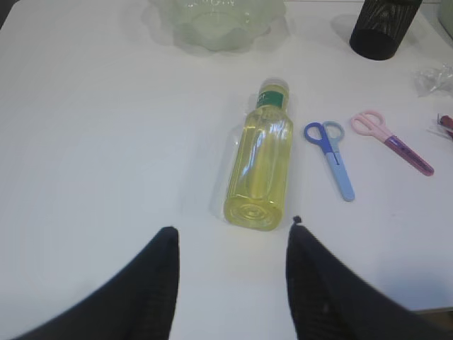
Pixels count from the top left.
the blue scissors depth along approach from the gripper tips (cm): 33.5
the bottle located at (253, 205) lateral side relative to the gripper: right
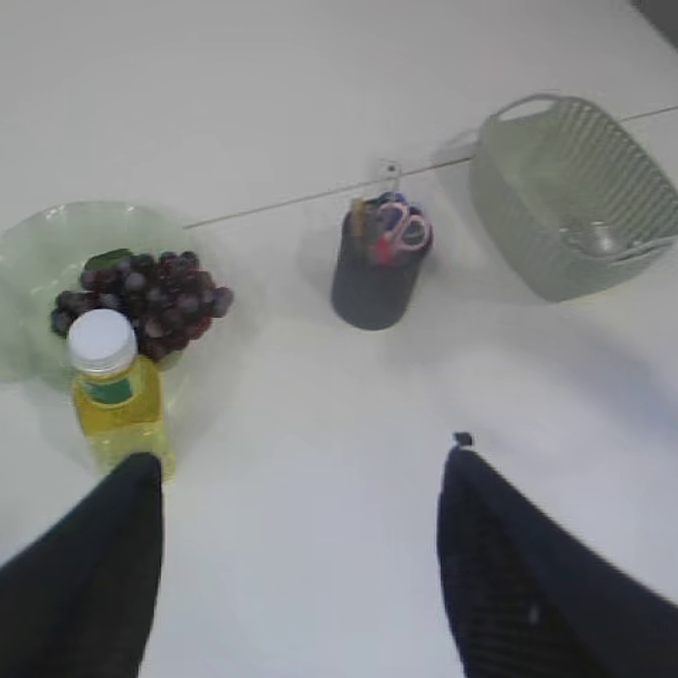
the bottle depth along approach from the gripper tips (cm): 31.3
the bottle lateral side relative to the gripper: left
